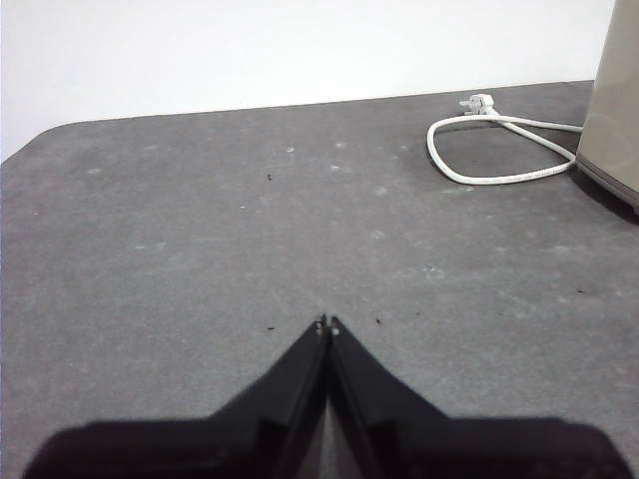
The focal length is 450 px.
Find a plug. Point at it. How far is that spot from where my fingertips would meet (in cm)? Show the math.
Where the fingertips would meet: pixel (326, 331), depth: about 13.3 cm
Plug: pixel (480, 104), depth: about 63.3 cm
Ahead = object depth - fingertip depth = 63.3 - 13.3 = 50.0 cm
Right of the fingertips: about 21.4 cm
Down from the fingertips: about -21.6 cm
Distance = sqrt(ahead^2 + right^2 + down^2) = sqrt(50.0^2 + 21.4^2 + (-21.6)^2) = 58.5 cm
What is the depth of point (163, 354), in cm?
29.4
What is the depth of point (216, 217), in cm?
44.1
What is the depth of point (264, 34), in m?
0.69
